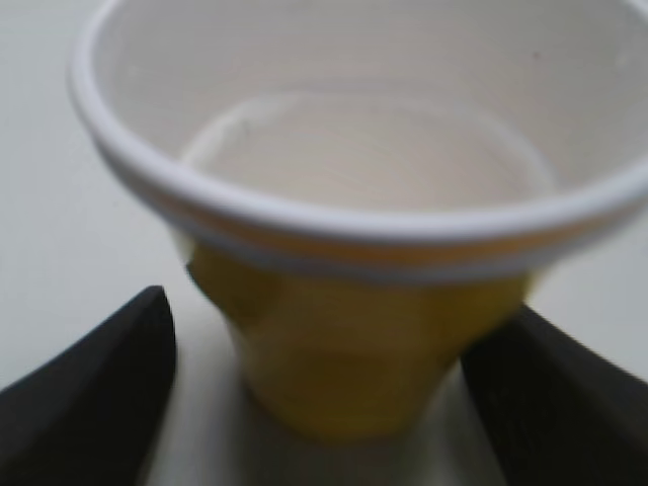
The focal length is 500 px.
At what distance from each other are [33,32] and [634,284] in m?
0.276

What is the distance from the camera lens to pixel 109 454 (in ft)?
0.284

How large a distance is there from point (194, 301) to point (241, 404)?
0.033 meters

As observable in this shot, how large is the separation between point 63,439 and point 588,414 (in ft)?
0.246

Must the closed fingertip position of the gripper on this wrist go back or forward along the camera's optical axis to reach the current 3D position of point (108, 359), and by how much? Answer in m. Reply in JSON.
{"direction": "back", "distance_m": 0.035}

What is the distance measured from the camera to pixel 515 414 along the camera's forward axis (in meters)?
0.097

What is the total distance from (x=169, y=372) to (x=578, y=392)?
0.281 feet

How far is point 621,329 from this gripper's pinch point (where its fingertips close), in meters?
0.078

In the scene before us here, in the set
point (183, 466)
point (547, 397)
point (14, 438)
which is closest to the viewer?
point (14, 438)

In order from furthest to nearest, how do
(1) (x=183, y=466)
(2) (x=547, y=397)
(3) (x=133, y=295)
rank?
1. (3) (x=133, y=295)
2. (1) (x=183, y=466)
3. (2) (x=547, y=397)

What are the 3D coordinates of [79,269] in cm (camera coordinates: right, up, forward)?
(-7.1, -1.3, 14.4)

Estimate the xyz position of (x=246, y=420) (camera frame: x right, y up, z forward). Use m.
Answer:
(-0.018, -0.045, 0.114)

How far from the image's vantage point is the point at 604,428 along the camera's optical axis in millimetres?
69

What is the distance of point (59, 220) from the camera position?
6.19 inches

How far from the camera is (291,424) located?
0.113 meters

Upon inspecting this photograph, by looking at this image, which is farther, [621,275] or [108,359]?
[621,275]

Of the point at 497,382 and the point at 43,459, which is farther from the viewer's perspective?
the point at 497,382

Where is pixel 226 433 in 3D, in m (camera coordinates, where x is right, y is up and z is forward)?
(-0.022, -0.047, 0.112)

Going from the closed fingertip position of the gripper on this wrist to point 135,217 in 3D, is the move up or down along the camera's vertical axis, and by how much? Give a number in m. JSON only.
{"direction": "up", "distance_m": 0.028}

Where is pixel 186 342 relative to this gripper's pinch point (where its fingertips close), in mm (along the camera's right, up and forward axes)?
(-35, -5, 6)

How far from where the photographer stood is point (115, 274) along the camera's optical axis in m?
0.142

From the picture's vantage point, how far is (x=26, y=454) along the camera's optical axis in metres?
0.060

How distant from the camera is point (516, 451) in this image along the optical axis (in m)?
0.097

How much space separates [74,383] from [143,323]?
23 millimetres

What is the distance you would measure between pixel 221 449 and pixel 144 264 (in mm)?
59

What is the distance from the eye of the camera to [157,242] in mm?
150

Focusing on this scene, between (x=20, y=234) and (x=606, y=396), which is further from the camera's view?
(x=20, y=234)
